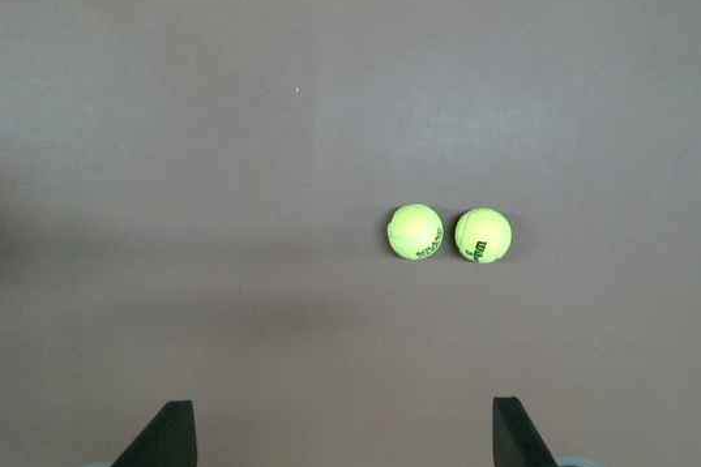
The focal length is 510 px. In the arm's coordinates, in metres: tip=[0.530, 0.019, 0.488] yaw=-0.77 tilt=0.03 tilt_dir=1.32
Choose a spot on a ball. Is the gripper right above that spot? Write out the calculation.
Ball: at (414, 231)
Going straight down, the gripper lands at: (371, 235)
Error right in the image ~ 0.051 m
Error up in the image ~ 0.011 m
Image right, in the arm's axes = (cos(yaw), sin(yaw)) = (cos(-0.77), sin(-0.77)) = (0.718, -0.696)
Image up, in the arm's axes = (-sin(yaw), cos(yaw)) = (0.696, 0.718)
Move = error right * image right + error up * image up = 0.051 * (0.718, -0.696) + 0.011 * (0.696, 0.718) = (0.044, -0.028) m
Goal = tip + move = (0.530, 0.019) + (0.044, -0.028) = (0.574, -0.009) m
Distance to move = sqrt(0.044**2 + (-0.028)**2) = 0.052 m
Lined up (within 0.02 m)? 0.052 >= 0.02, so no
